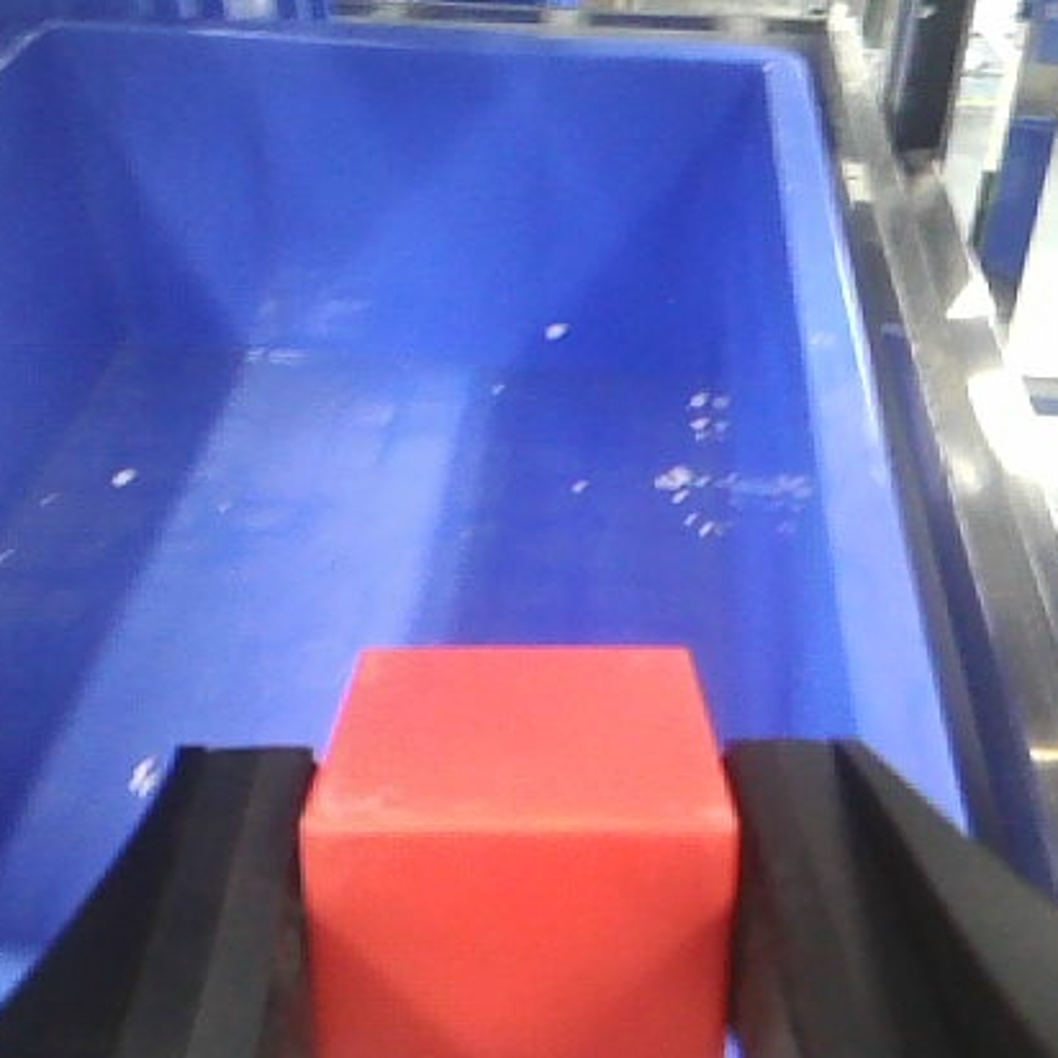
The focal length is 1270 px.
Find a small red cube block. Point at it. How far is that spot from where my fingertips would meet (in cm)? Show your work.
Where the fingertips would meet: at (519, 800), depth ≈ 12.0 cm
Small red cube block: at (522, 812), depth ≈ 9.2 cm
Ahead = object depth - fingertip depth = 9.2 - 12.0 = -2.8 cm
Right of the fingertips ≈ 0.0 cm
Down from the fingertips ≈ -0.6 cm
Distance = √(ahead² + right² + down²) = √((-2.8)² + 0.0² + (-0.6)²) = 2.9 cm
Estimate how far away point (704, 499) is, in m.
0.570
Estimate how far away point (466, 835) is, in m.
0.091
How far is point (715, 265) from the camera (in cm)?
60.0
